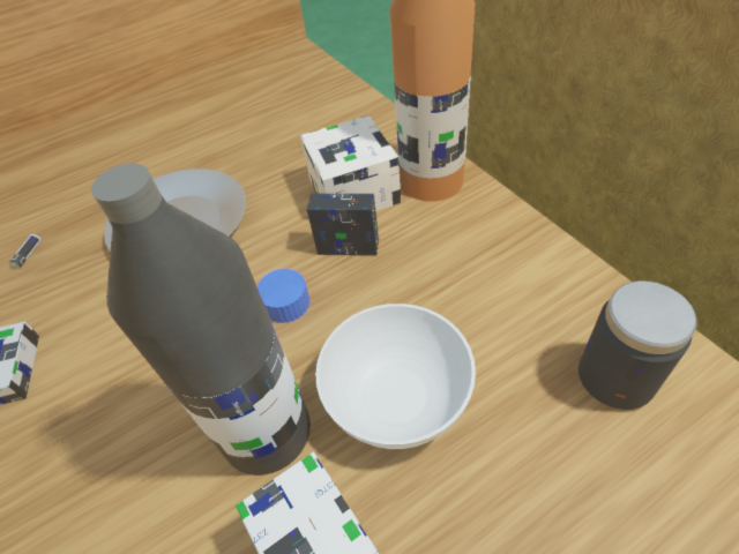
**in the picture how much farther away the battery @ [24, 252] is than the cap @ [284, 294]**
The battery @ [24, 252] is 10.9 centimetres farther back.

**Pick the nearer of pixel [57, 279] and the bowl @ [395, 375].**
The nearer one is the bowl @ [395, 375].

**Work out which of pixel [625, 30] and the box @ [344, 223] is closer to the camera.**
The box @ [344, 223], I think.

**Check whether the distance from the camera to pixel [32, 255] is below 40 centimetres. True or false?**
false

